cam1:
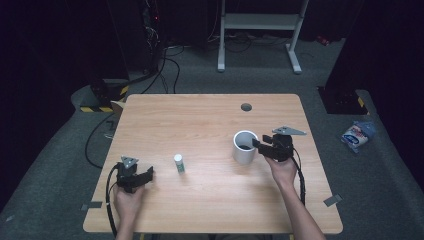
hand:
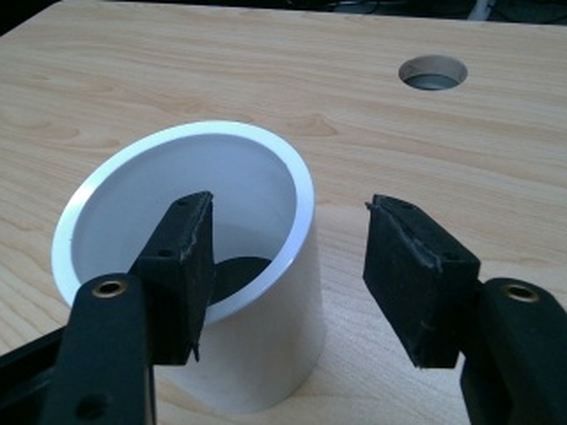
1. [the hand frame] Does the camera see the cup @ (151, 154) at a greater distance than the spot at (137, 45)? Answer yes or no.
No
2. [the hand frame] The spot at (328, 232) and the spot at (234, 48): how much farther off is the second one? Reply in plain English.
Behind the spot at (328, 232), at a greater camera distance, sits the spot at (234, 48), by 14.9 cm.
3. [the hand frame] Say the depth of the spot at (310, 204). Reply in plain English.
Measured from the camera, the spot at (310, 204) is 10.0 cm away.
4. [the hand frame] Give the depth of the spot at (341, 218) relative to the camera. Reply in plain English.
The depth of the spot at (341, 218) is 23.0 cm.
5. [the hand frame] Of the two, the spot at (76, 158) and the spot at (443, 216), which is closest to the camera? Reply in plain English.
Between the spot at (76, 158) and the spot at (443, 216), the one more in the foreground is the spot at (443, 216).
